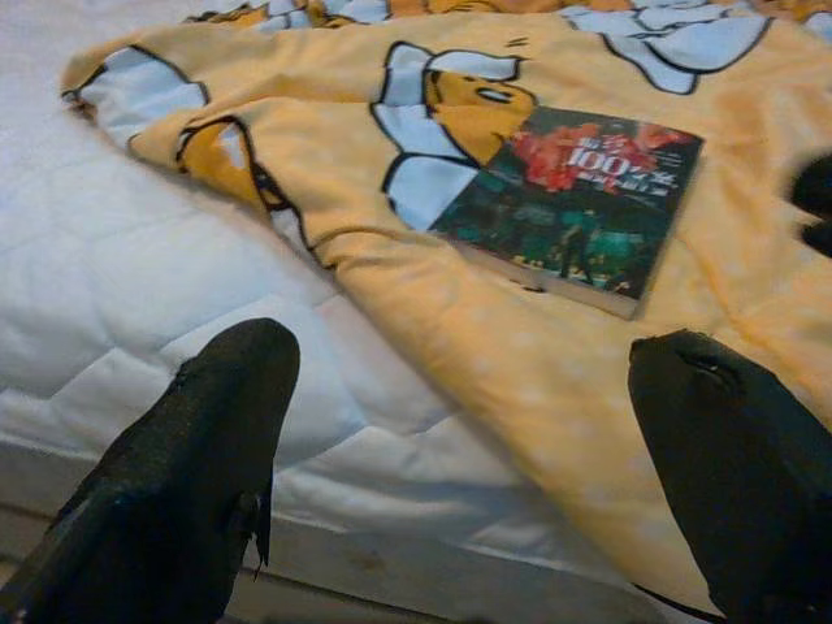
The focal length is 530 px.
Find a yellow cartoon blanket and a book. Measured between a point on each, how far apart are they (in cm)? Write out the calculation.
Yellow cartoon blanket: pixel (333, 117), depth ≈ 38.5 cm
Book: pixel (570, 211), depth ≈ 35.6 cm
Gap in the image plane ≈ 18.0 cm
Depth gap = 38.5 - 35.6 = 2.9 cm
Total distance = √(gap in the image plane² + depth gap²) = √(18.0² + 2.9²) = 18.2 cm
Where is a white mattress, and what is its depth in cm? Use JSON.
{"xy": [128, 263], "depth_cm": 37.1}
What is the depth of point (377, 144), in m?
0.374
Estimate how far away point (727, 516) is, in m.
0.070
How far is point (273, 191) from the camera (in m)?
0.347
